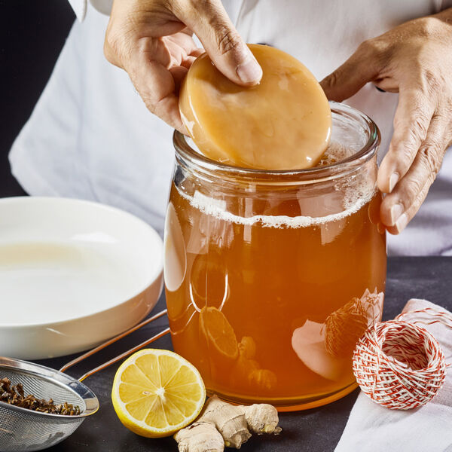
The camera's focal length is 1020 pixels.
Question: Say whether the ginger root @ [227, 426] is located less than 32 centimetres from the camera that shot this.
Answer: no

